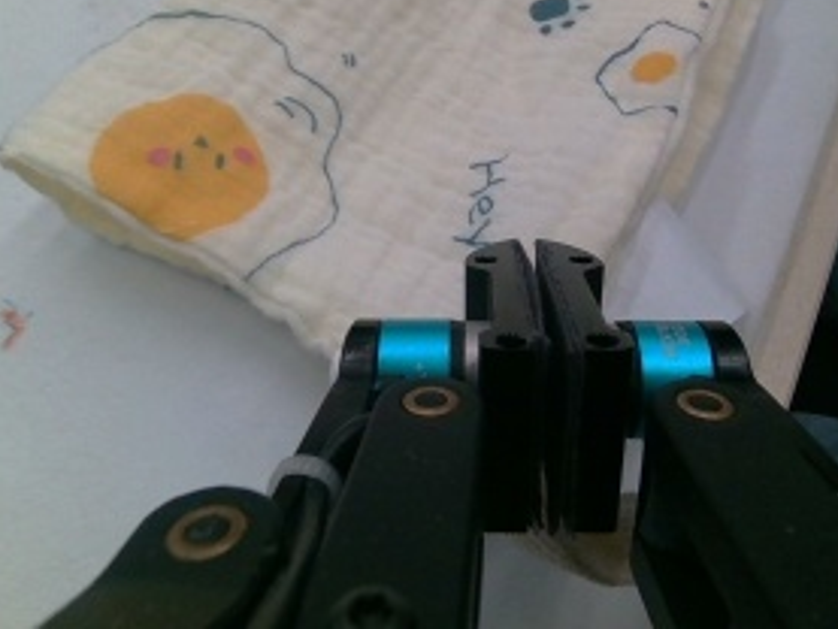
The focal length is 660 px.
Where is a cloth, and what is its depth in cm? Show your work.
Position in the image: (394, 95)
Endpoints: (16, 128), (712, 128)
Size in the image = 712 − 16 = 696 px
Actual size ≈ 15.7 cm
Depth = focal length × actual size ÷ size in the image = 660 × 15.7 ÷ 696 = 14.9 cm
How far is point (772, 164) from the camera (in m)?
0.151
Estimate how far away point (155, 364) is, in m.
0.140
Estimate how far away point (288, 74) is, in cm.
15.5
